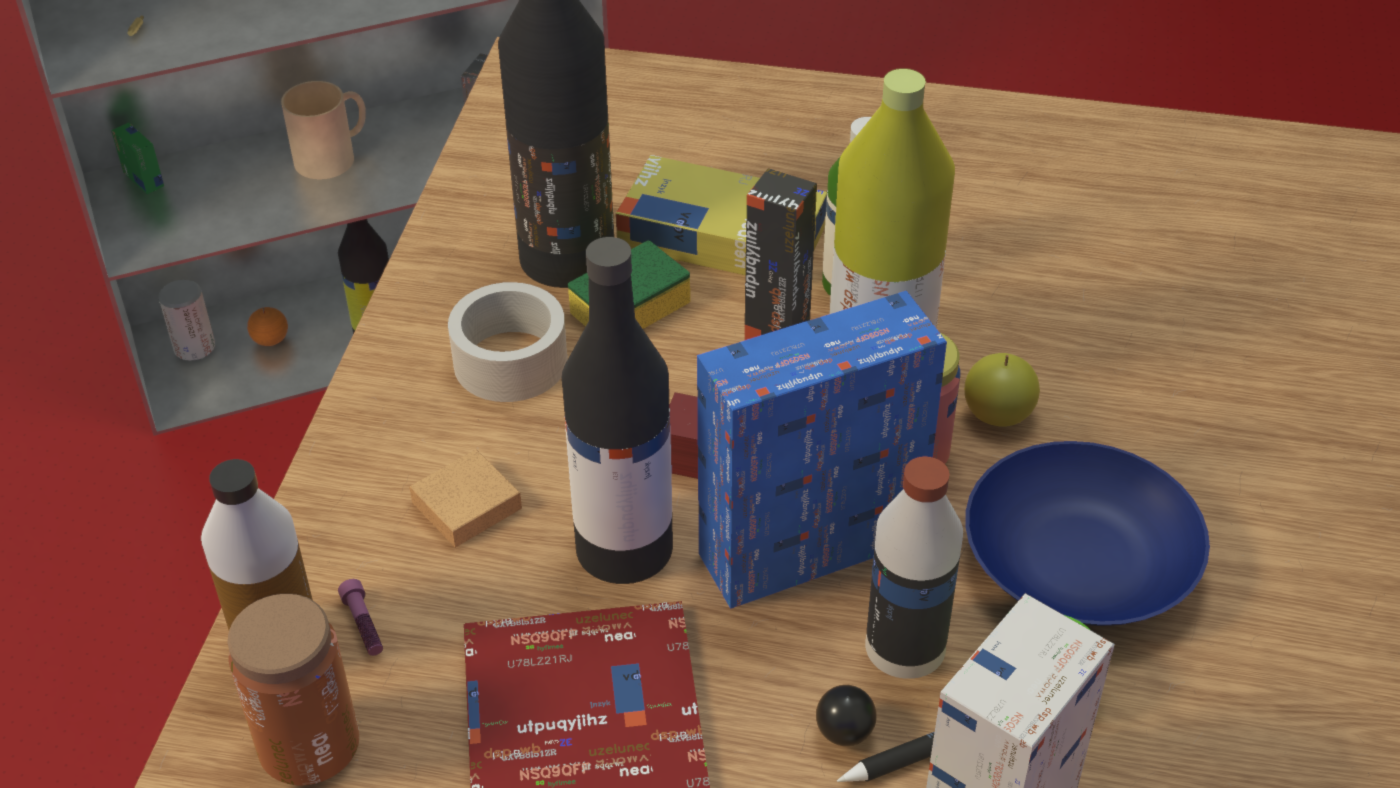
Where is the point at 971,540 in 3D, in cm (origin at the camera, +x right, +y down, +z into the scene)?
(20.5, 11.1, 136.6)

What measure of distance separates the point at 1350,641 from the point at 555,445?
63.5 centimetres

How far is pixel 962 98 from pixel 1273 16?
6.645 feet

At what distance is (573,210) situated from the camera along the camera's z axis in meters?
1.56

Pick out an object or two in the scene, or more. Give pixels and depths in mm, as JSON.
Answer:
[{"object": "box", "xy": [811, 442], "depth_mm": 1273}]

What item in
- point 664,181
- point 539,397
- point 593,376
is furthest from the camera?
point 664,181

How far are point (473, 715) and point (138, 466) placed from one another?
162.1 cm

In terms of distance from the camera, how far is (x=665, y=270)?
1587 millimetres

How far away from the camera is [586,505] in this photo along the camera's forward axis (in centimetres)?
133.3

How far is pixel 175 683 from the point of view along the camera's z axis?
8.080 ft

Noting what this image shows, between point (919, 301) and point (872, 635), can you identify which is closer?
point (872, 635)

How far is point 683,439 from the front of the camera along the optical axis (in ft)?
4.70

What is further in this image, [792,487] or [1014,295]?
[1014,295]

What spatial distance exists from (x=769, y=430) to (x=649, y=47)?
2397 mm

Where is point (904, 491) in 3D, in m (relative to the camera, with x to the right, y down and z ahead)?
(0.138, 0.066, 1.224)

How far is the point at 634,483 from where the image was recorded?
1.31m

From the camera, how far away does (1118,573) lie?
138.4 cm

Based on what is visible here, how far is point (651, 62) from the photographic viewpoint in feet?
6.15
